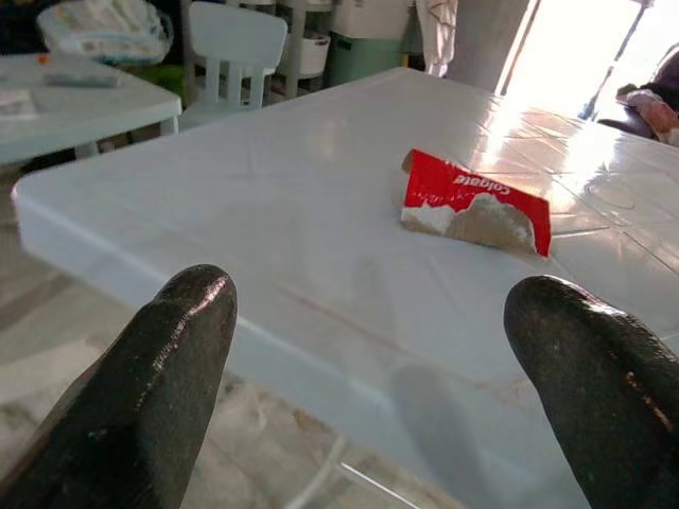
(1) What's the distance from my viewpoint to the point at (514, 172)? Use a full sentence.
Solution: Measured from the camera, the point at (514, 172) is 47.0 cm away.
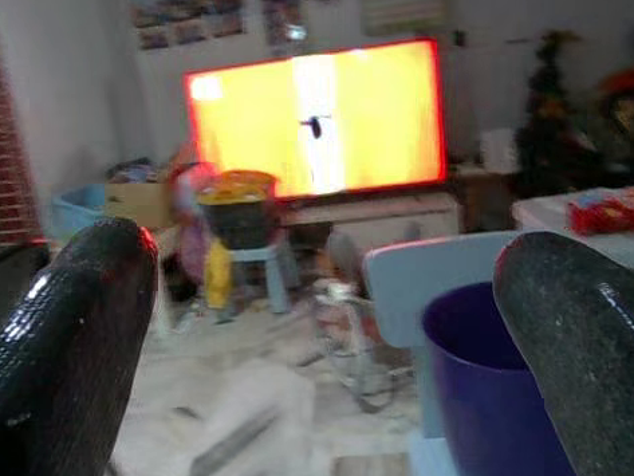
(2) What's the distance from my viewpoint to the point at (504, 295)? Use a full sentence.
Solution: Measured from the camera, the point at (504, 295) is 10.0 cm away.
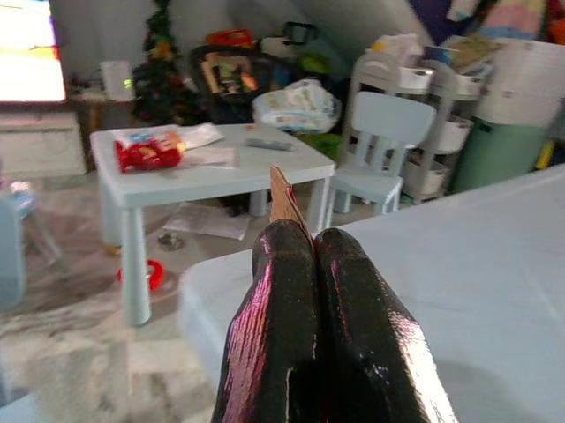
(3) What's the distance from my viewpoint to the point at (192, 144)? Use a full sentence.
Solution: Measured from the camera, the point at (192, 144) is 119.9 cm away.
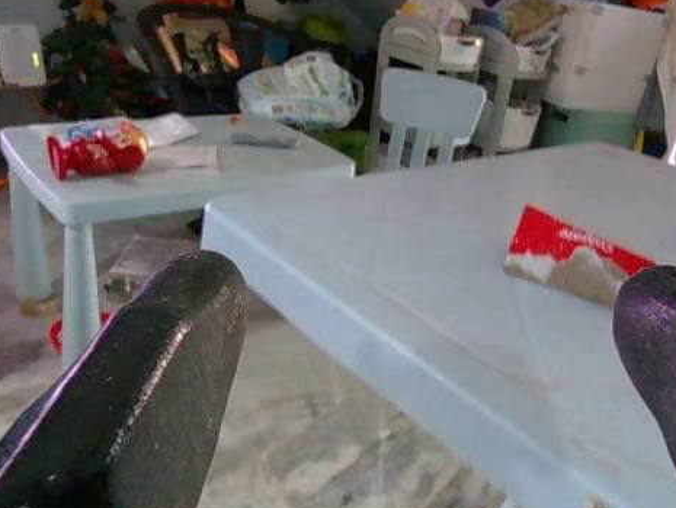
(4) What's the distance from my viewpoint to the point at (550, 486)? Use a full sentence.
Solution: Measured from the camera, the point at (550, 486) is 28.1 cm away.
